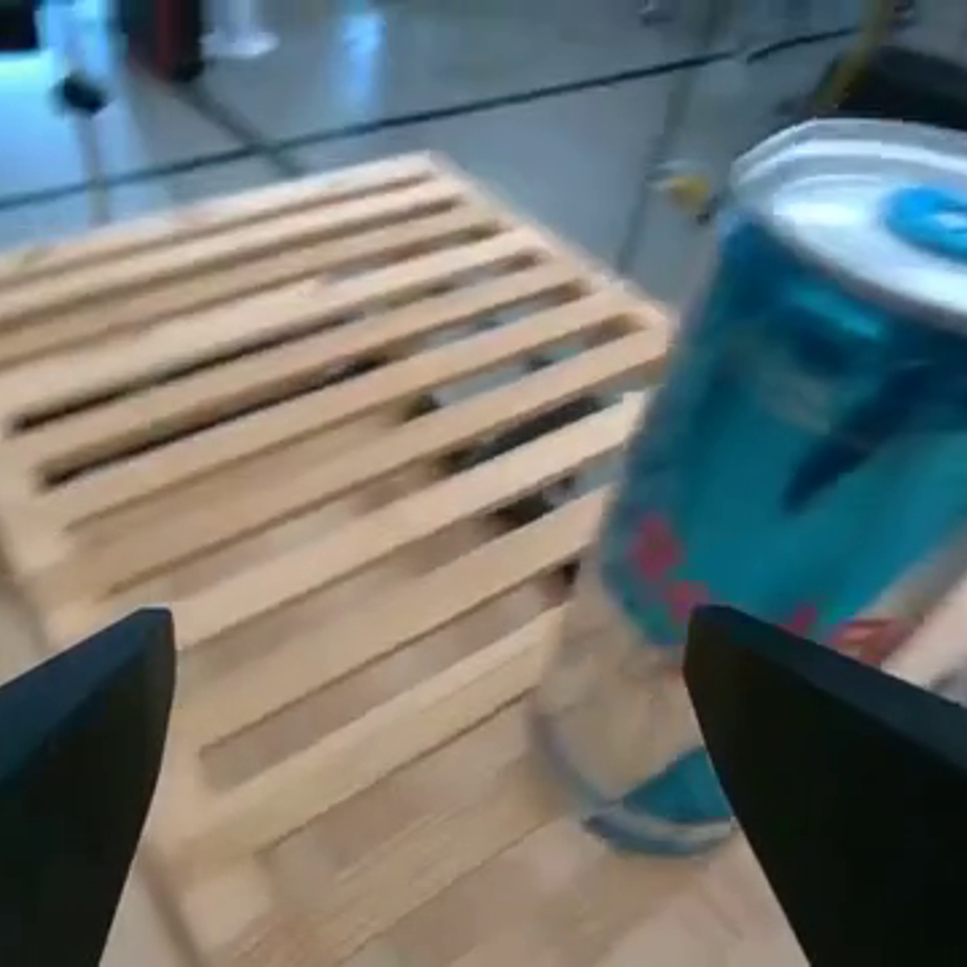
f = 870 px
Input: Compute the distance between the fingertips and the blue-and-silver beverage can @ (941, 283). I need it in mm. Roughly is fine. Number only.
Output: 69
